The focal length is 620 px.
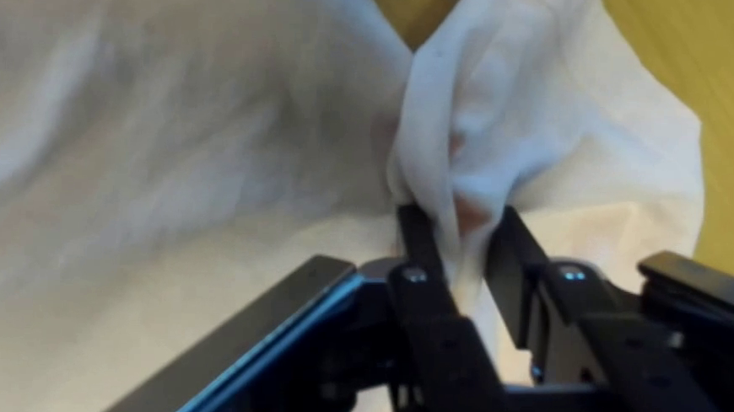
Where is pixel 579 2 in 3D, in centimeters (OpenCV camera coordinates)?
(5.5, -5.4, 16.1)

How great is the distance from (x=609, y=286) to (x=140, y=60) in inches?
4.20

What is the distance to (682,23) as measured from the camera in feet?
0.61

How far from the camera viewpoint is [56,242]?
0.454 ft

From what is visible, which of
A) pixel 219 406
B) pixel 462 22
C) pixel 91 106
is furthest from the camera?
pixel 462 22

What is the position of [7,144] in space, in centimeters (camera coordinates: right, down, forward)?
(-7.2, -1.2, 12.3)

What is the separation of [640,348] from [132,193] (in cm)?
10.7

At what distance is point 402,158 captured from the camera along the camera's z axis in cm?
15.7

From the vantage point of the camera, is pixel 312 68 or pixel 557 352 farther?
pixel 312 68

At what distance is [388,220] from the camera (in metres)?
0.17

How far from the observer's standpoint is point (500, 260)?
0.461 feet

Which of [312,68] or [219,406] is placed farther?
[312,68]

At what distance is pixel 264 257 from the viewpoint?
0.528ft

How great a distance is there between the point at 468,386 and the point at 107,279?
97 mm

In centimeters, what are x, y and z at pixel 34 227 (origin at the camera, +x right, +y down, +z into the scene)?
(-7.3, 0.5, 13.5)

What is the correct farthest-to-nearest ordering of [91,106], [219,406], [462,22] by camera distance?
[462,22]
[91,106]
[219,406]

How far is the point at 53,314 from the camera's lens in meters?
0.15

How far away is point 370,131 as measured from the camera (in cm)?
15.5

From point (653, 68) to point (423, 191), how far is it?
89 mm

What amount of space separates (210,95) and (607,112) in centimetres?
10.9

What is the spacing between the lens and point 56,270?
14.2cm
